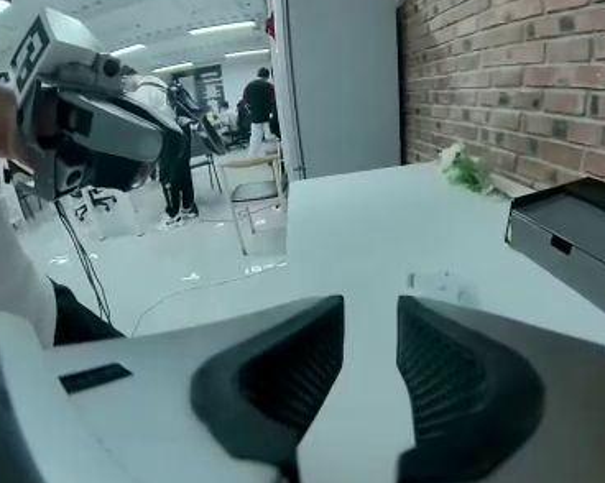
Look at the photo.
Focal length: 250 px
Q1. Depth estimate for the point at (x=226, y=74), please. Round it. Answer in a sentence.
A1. The depth is 160 inches.

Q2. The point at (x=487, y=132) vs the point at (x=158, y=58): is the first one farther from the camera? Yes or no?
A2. No

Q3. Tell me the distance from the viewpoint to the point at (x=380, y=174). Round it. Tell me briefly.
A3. About 28 inches from the camera.

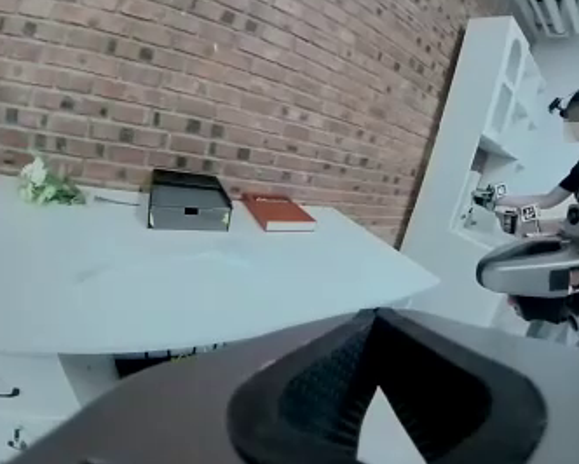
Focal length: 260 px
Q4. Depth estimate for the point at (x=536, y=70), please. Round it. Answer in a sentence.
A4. The depth is 38 inches.

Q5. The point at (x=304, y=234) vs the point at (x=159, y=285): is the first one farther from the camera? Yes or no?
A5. Yes

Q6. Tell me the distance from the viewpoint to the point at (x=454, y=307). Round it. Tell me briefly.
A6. About 45 inches from the camera.

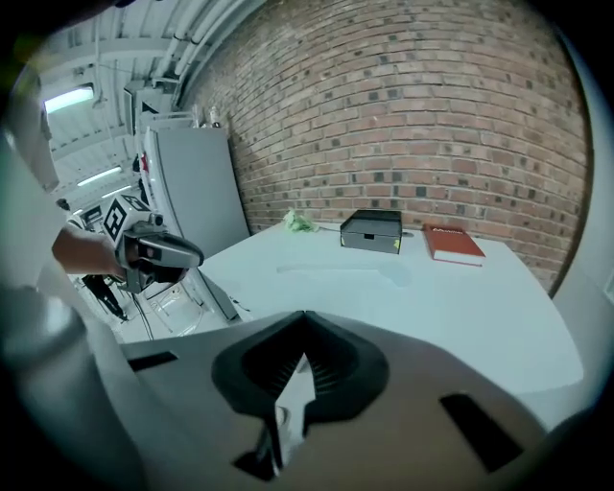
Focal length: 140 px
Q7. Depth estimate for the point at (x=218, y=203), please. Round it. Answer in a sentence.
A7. The depth is 36 inches.

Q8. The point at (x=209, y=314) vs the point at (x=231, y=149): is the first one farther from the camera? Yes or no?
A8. Yes

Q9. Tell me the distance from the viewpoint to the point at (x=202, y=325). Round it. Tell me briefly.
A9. About 41 inches from the camera.

